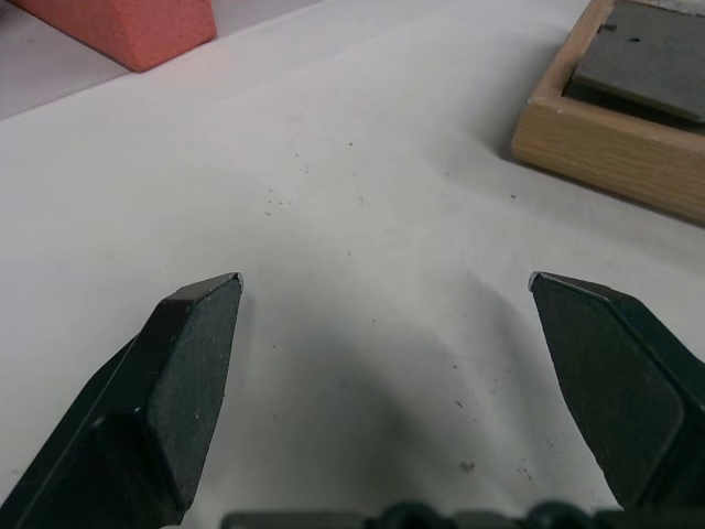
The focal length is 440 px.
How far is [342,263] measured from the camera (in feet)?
0.434

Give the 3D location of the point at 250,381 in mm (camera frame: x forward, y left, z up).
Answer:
(107, 25, -28)

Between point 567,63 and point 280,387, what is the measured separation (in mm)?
153

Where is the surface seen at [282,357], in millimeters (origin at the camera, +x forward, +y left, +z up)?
(111, 18, -23)

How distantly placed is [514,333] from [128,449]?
9.4 cm

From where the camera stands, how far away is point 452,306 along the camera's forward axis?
0.401ft

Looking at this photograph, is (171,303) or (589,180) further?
(589,180)

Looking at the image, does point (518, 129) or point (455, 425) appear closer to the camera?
point (455, 425)

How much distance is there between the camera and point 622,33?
0.168 metres

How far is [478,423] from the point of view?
10.1 cm

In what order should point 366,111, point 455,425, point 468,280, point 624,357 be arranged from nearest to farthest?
point 624,357 → point 455,425 → point 468,280 → point 366,111

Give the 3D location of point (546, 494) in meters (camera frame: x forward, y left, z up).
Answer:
(0.092, -0.041, -0.049)

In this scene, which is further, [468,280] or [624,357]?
[468,280]

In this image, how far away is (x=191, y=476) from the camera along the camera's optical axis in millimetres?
71

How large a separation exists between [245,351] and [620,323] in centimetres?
8.3

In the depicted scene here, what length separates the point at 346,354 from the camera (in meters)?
0.112

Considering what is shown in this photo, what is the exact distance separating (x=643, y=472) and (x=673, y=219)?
11.3 centimetres

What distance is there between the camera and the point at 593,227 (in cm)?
14.3

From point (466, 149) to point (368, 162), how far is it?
3.9 cm

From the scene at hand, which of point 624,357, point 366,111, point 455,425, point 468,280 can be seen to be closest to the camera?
point 624,357

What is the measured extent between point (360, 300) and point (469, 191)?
0.061 meters

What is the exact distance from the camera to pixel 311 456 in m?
0.095

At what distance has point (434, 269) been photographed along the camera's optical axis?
0.430ft
